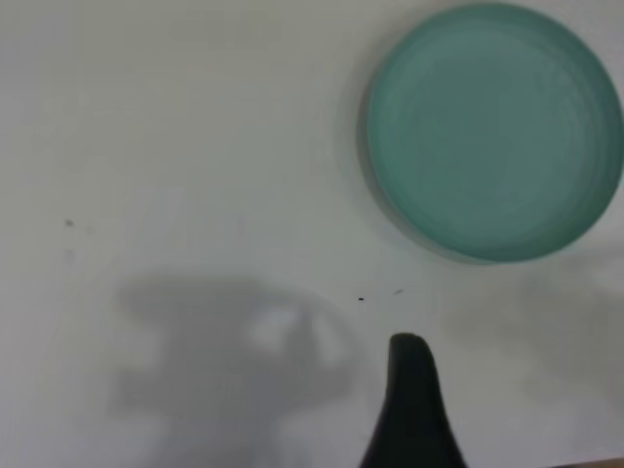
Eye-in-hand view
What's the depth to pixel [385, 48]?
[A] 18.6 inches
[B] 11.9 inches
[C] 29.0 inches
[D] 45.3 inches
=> A
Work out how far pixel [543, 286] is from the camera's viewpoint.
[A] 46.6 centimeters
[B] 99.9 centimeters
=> A
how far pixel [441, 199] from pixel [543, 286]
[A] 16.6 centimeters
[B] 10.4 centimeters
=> B
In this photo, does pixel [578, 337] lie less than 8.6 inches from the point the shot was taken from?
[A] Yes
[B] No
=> B
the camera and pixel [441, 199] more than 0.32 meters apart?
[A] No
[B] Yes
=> B
